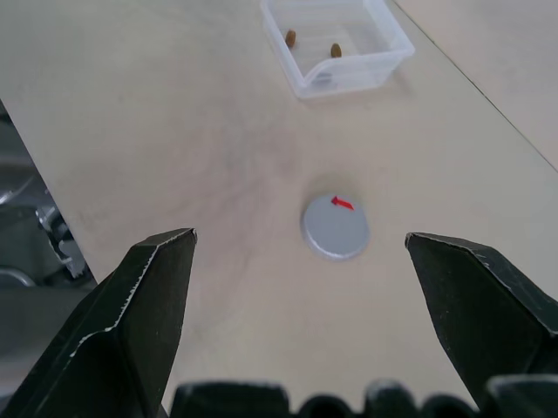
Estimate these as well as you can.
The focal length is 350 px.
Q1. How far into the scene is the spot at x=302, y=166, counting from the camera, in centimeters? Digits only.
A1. 31.1

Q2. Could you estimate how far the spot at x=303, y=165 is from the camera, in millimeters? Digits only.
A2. 312

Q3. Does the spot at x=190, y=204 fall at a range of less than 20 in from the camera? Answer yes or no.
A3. Yes.

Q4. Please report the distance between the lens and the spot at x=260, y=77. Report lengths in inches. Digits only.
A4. 13.6

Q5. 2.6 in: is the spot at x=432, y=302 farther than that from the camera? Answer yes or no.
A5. Yes.

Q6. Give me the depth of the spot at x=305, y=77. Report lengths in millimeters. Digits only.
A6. 306

